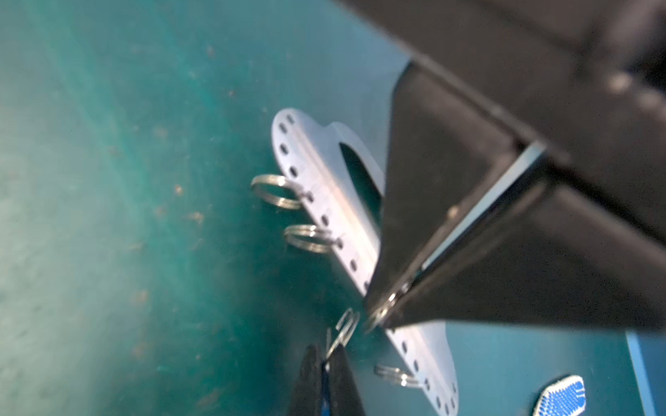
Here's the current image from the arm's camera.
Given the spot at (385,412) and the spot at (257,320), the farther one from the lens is the spot at (385,412).
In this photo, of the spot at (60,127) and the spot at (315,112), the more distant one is the spot at (315,112).
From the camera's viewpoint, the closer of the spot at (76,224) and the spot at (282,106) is the spot at (76,224).
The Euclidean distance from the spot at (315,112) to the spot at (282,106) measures 20 millimetres.
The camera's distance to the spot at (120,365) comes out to 87 millimetres.
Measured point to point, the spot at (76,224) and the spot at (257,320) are 70 millimetres apart.
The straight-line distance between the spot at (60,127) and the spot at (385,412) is 181 millimetres.
